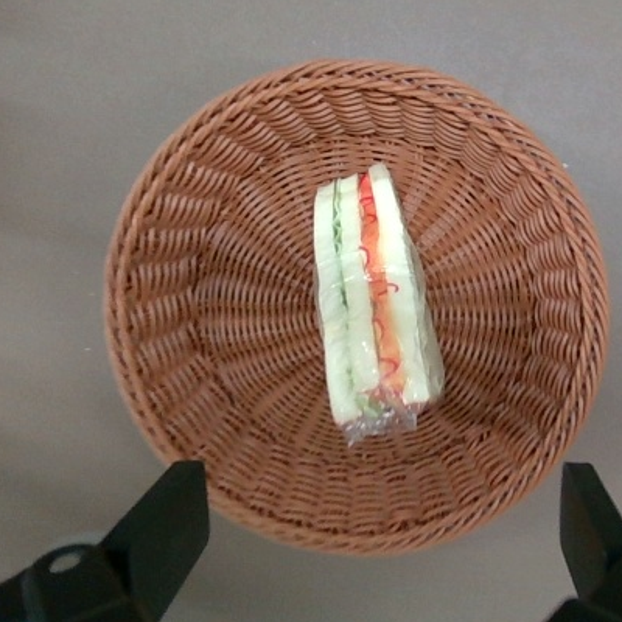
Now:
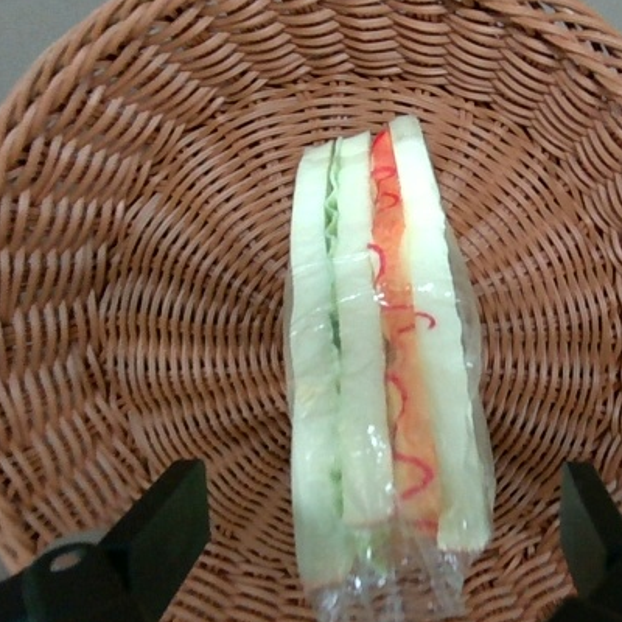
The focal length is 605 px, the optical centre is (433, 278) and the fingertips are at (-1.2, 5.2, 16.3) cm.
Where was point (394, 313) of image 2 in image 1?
[375, 284]
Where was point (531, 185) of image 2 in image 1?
[464, 198]
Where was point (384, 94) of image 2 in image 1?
[365, 146]
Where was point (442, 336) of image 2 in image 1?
[402, 295]
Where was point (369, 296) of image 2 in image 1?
[361, 276]
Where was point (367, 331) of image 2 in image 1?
[361, 295]
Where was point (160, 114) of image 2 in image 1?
[226, 172]
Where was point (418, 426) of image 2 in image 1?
[390, 343]
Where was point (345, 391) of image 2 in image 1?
[351, 327]
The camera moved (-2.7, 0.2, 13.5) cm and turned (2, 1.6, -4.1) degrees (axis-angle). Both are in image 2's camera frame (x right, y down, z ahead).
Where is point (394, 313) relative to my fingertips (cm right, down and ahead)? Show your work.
Match in image 1: (375, 284)
Lens distortion: small
Without the rotation = (375, 284) rotated by (-2, -1.6, 4.1) degrees = (357, 300)
Disparity in x = 357 - 394 = -37 px
Pixels from centre = 357 - 433 = -76 px
Depth = (focal length * move right - pixels from centre * move ahead) / disparity = (605 * (-2.7) - (-76) * 13.5) / (-37) = (-1633.5 - (-1026)) / (-37) = -607.5 / (-37) = 16.4 cm
Right of the camera = (x - centre x) * depth / focal length = (394 - 433) * 16.4 / 605 = -1.1 cm
Down from the camera = (y - centre y) * depth / focal length = (313 - 278) * 16.4 / 605 = 0.9 cm
Offset = (right, down, depth) - fingertips = (-1.1, 0.9, 16.4) - (-1.2, 5.2, 16.3) = (0.1, -4.3, 0.1) cm
Would closing now pinch that exact spot? no
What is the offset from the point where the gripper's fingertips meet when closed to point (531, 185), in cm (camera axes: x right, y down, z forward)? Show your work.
Match in image 1: (464, 198)
Lens distortion: small
Without the rotation = (464, 198) rotated by (-2, -1.6, 4.1) degrees = (452, 221)
Disparity in x = 452 - 531 = -79 px
Pixels from centre = 452 - 433 = 19 px
Depth = (focal length * move right - pixels from centre * move ahead) / disparity = (605 * (-2.7) - 19 * 13.5) / (-79) = (-1633.5 - 256.5) / (-79) = -1890 / (-79) = 23.9 cm
Right of the camera = (x - centre x) * depth / focal length = (531 - 433) * 23.9 / 605 = 3.9 cm
Down from the camera = (y - centre y) * depth / focal length = (185 - 278) * 23.9 / 605 = -3.7 cm
Offset = (right, down, depth) - fingertips = (3.9, -3.7, 23.9) - (-1.2, 5.2, 16.3) = (5.1, -8.9, 7.6) cm
Would closing now pinch that exact spot? no
